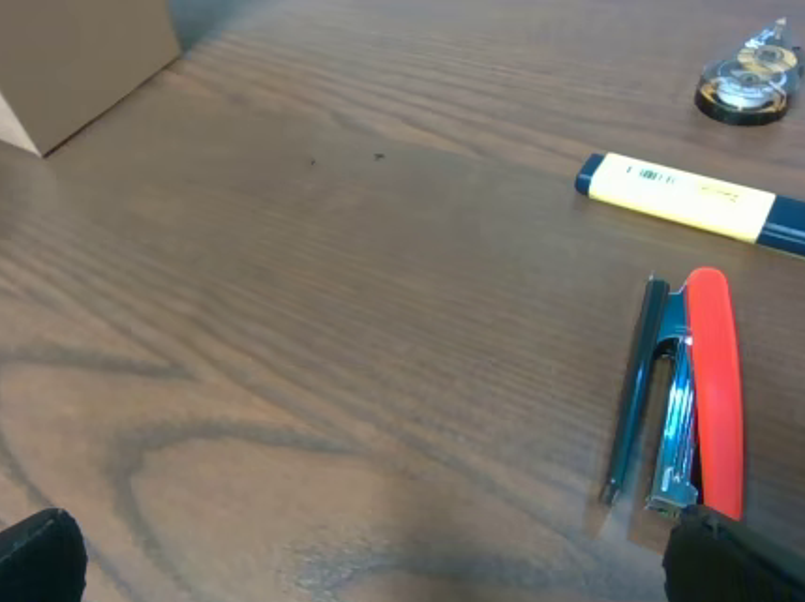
For the fingertips to be even with the red stapler located at x=698, y=392, the arm must advance 109 mm.
To line up with the red stapler located at x=698, y=392, the gripper must shift right.
